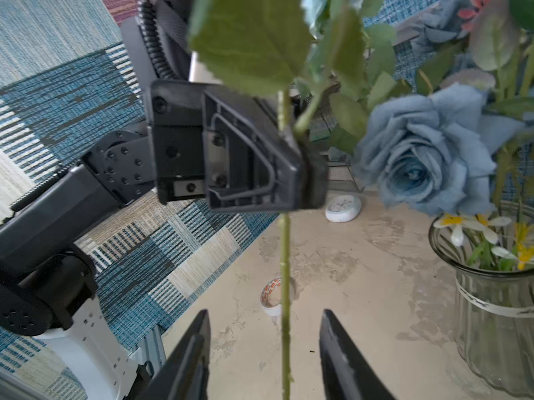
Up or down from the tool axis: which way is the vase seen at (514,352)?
Down.

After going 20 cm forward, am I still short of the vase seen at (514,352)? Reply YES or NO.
NO.

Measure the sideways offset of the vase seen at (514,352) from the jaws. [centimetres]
26 cm right.

